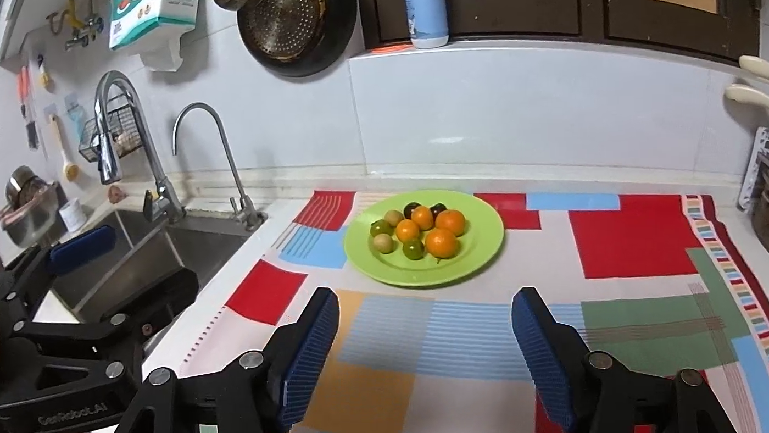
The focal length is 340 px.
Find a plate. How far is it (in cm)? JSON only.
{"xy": [482, 239], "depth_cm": 45.0}
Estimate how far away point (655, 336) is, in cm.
28.2
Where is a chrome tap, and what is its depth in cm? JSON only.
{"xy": [168, 204], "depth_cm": 62.4}
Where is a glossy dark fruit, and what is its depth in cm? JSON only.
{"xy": [412, 249], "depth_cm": 43.0}
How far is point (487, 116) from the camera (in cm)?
50.2
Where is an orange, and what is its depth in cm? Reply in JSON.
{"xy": [442, 244], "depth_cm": 42.0}
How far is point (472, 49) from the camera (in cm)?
45.4
